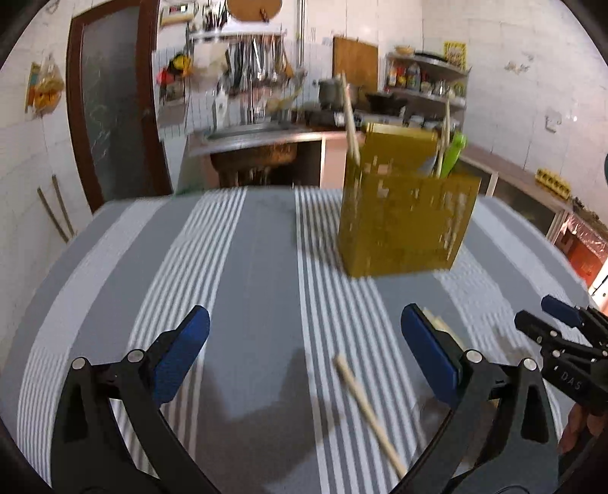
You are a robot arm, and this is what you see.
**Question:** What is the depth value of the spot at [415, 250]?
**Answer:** 249 mm

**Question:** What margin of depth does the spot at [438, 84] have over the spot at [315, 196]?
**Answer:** 922 mm

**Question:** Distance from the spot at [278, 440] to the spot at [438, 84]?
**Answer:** 2168 mm

